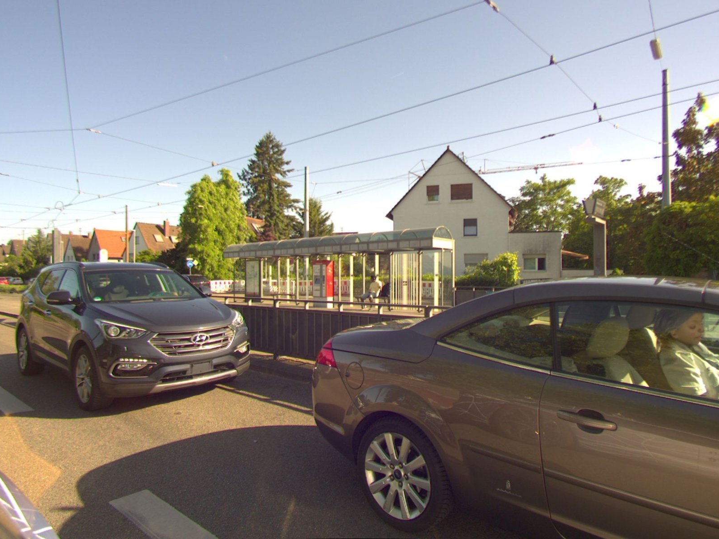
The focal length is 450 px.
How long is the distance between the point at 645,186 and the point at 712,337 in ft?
86.7

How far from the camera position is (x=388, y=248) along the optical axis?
15.8 meters

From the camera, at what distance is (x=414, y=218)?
3707 cm

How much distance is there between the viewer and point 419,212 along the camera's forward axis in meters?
36.9

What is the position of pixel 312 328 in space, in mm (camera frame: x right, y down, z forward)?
(-674, 824, 6479)

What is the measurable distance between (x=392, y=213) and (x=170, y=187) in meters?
18.4

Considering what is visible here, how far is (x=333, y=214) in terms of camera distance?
213ft

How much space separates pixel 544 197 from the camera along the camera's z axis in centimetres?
5572

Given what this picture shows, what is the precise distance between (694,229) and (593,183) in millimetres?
27445

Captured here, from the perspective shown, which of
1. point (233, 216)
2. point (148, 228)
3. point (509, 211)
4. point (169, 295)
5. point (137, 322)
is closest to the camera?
point (137, 322)

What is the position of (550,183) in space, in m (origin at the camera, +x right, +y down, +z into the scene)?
(23.19, -10.14, 54.20)

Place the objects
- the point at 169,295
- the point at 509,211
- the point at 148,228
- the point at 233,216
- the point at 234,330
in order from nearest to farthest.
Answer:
the point at 234,330 < the point at 169,295 < the point at 509,211 < the point at 233,216 < the point at 148,228

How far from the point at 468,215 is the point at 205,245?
25.5m

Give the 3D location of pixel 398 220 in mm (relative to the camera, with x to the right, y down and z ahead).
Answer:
(3242, -4012, 37431)

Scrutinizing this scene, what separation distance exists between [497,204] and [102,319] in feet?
110

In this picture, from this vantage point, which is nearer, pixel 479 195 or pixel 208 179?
pixel 479 195

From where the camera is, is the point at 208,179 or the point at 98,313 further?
the point at 208,179

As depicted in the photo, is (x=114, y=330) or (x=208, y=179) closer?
(x=114, y=330)

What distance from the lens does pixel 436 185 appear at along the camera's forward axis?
120 ft

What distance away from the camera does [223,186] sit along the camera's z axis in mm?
49829

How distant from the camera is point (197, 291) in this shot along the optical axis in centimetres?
652

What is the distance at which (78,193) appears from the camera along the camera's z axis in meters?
20.5

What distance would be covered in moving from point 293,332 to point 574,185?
176 ft
